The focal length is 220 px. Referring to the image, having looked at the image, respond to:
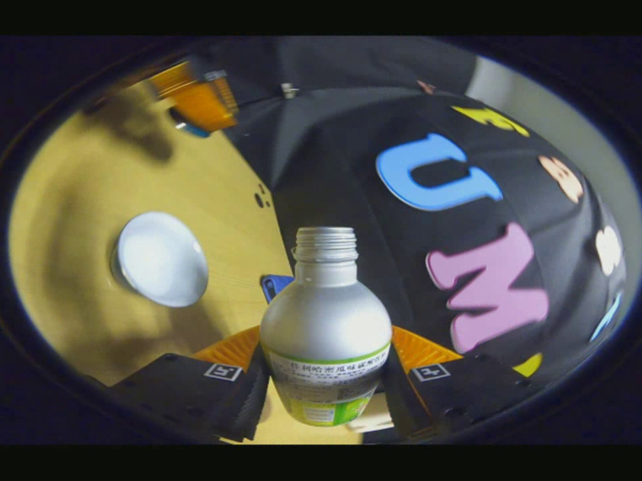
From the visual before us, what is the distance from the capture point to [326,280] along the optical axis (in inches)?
3.50

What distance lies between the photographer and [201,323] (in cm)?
19.8

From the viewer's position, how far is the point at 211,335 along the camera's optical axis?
20.3 cm

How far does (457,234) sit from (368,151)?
0.348 meters

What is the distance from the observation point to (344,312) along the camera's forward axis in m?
0.081

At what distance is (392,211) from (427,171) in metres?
0.170

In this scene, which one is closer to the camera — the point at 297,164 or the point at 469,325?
the point at 469,325

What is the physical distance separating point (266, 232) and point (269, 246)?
0.138ft

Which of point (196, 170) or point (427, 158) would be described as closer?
point (196, 170)

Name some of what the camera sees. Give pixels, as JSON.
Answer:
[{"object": "silver water bottle", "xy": [325, 314]}, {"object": "teacup", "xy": [161, 259]}]

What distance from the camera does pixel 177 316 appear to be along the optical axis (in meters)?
0.168

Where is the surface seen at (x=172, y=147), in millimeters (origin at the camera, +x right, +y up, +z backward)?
(-232, 165, -238)

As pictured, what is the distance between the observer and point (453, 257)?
18.13 inches

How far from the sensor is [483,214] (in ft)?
1.497

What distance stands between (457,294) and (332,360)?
49.9 cm

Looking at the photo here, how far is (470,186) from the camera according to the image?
467 mm

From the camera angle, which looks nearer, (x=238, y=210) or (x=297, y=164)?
(x=238, y=210)

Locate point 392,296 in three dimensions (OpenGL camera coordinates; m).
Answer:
(0.179, -0.160, -0.490)
